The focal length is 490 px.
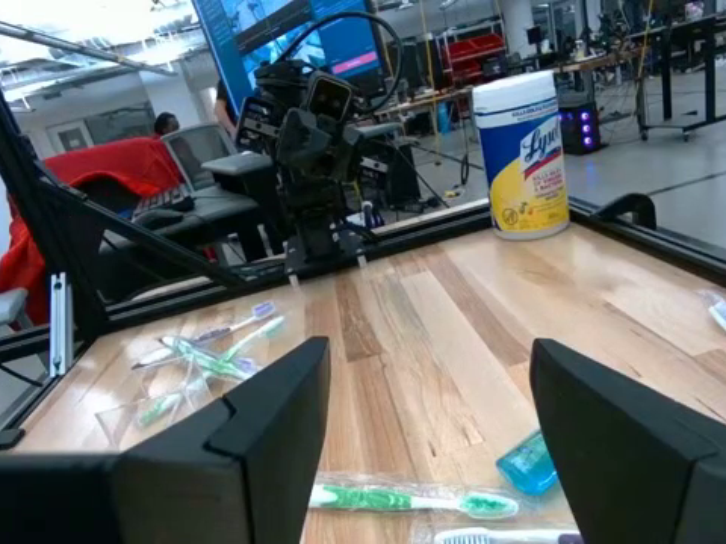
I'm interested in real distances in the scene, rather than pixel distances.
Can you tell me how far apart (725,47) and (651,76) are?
665 millimetres

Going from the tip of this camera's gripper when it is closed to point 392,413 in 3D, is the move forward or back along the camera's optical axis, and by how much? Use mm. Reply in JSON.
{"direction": "forward", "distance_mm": 290}

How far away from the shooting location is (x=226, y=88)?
1.579m

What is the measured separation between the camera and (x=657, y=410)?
0.227 ft

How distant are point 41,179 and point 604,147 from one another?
526.6 cm

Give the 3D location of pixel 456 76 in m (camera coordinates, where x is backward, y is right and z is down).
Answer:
(-5.539, 1.062, -2.222)

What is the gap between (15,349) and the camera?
75.6 centimetres

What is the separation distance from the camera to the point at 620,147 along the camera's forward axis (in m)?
4.739

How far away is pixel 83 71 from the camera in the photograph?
14.645ft

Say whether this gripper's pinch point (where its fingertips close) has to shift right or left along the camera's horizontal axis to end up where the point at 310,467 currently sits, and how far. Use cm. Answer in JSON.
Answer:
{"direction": "left", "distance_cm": 2.5}

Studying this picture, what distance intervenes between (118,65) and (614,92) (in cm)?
516.5

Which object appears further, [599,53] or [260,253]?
[599,53]

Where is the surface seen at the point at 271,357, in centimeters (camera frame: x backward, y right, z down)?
(-54.6, -10.0, 9.4)

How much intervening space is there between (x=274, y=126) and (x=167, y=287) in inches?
16.60

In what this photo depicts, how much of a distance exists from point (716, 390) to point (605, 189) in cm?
373.4

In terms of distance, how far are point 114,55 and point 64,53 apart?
389 mm

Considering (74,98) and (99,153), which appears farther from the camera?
(74,98)

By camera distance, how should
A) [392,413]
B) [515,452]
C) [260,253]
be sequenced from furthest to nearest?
1. [260,253]
2. [392,413]
3. [515,452]

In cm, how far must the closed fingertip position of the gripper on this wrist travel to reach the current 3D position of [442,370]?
33.9

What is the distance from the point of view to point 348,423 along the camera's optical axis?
0.400 metres

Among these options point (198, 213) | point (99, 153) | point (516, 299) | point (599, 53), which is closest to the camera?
point (516, 299)

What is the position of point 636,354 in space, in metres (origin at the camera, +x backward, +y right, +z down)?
(-0.386, 0.221, 0.067)

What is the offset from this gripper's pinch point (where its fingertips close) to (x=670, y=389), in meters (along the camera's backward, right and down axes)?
(-0.231, 0.205, 0.065)

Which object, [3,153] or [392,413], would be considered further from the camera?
[3,153]

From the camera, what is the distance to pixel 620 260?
0.550m

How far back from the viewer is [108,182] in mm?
1660

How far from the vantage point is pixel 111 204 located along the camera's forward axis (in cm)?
164.0
